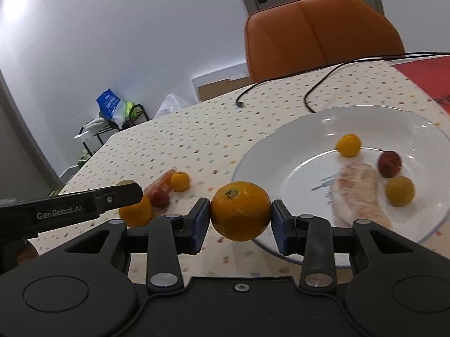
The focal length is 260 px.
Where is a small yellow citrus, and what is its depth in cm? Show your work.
Pixel: (349, 144)
Edges: (340, 154), (358, 136)
Apparent span = √((358 - 340)² + (154 - 136)²) = 25 px
Real span ≈ 2.6 cm
Depth = focal length × real span / apparent span = 260 × 2.6 / 25 = 27.0 cm
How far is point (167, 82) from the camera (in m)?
1.84
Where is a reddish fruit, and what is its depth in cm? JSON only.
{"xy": [390, 160], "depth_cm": 21.2}
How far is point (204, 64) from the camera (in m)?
1.75
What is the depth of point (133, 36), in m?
1.68
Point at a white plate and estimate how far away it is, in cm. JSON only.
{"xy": [294, 158], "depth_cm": 28.2}
